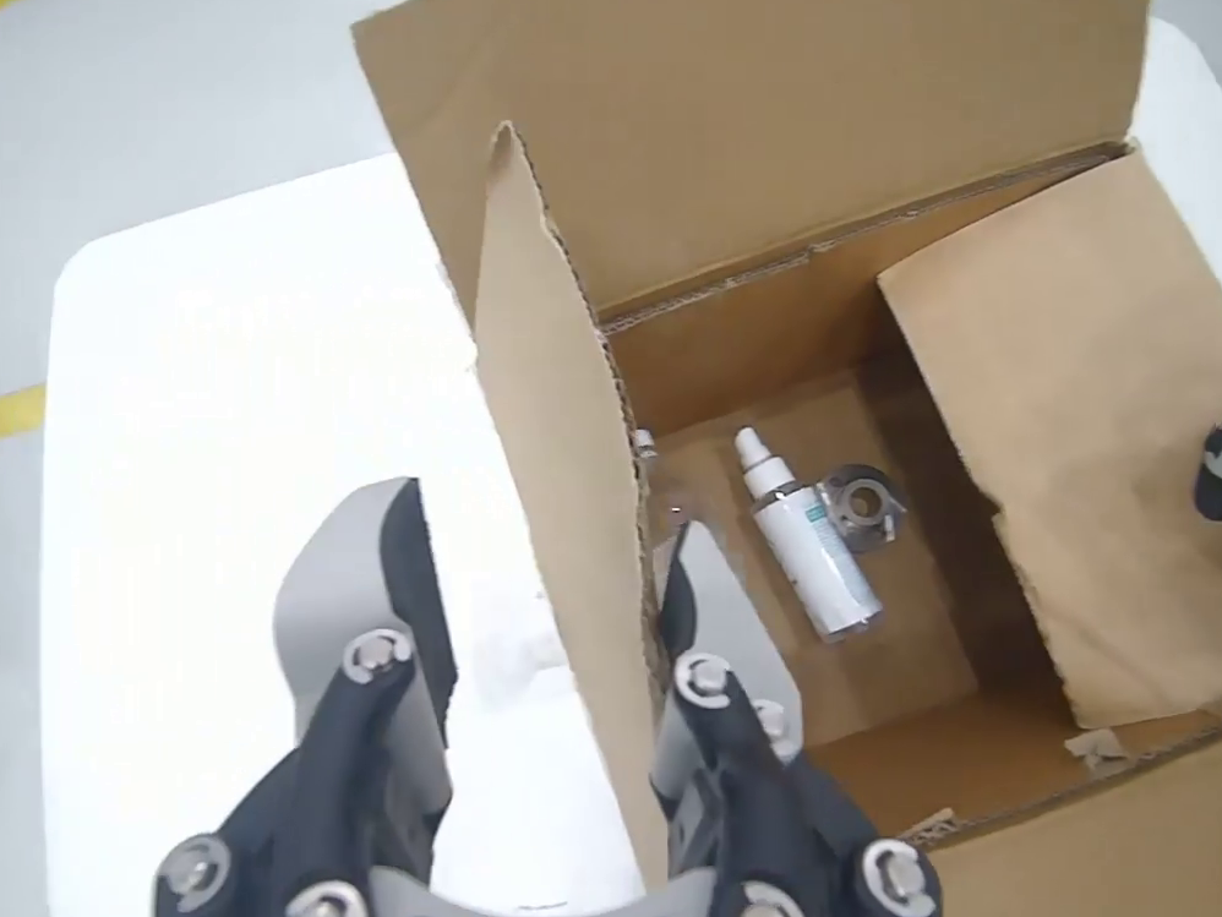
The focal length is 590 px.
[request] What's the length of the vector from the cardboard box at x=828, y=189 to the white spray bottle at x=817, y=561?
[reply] around 181 mm
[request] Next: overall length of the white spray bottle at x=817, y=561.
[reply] around 130 mm
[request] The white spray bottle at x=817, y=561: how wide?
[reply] around 35 mm
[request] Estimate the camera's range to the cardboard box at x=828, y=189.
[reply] around 227 mm
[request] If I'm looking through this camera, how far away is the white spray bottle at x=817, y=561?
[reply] around 319 mm
